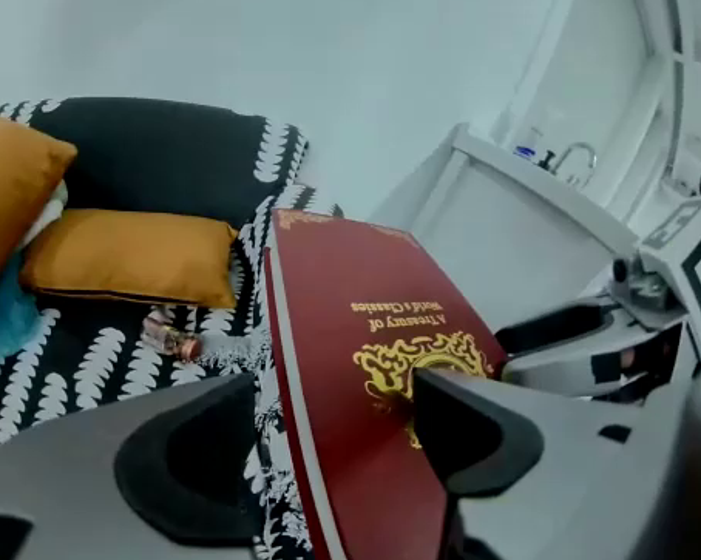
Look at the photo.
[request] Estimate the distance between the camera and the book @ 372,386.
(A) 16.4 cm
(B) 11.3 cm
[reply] (B)
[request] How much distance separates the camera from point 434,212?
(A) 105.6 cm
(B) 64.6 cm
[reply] (B)
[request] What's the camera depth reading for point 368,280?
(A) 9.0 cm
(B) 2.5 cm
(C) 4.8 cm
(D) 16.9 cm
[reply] (D)
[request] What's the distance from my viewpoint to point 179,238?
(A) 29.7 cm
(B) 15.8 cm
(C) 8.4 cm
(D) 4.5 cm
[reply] (A)
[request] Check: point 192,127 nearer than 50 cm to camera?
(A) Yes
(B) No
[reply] (A)
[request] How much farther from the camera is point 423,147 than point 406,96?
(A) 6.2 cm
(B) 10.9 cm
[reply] (B)
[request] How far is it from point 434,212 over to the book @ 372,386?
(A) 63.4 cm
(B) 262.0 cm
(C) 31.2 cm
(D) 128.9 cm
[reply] (A)
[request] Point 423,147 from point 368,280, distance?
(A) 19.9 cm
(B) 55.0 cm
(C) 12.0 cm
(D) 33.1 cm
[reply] (B)
